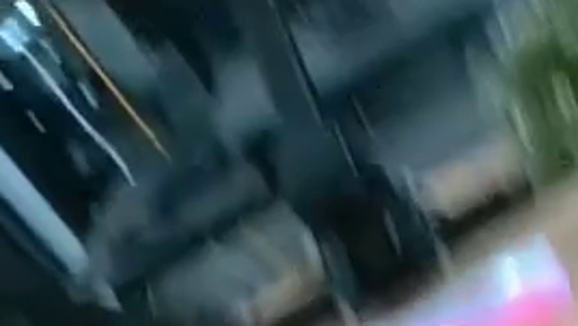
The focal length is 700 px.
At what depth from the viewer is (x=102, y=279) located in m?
1.03

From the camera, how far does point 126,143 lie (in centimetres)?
361.2

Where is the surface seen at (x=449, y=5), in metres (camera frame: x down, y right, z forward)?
(-0.221, 0.230, 0.994)

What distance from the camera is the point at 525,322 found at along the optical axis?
497 millimetres

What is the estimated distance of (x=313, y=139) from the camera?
0.64 meters

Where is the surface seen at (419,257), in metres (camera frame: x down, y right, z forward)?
(0.092, 0.127, 0.661)

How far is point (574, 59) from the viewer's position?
1.467ft

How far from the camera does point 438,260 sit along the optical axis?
0.65m

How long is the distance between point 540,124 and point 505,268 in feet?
0.41

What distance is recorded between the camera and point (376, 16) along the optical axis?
3.624 ft

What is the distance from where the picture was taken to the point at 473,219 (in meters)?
0.67

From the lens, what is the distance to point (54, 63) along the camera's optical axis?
3545mm

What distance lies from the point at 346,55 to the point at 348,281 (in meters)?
0.47

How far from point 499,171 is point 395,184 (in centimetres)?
12.5

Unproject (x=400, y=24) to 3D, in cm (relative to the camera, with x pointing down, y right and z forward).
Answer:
(-19.5, 16.1, 100.9)
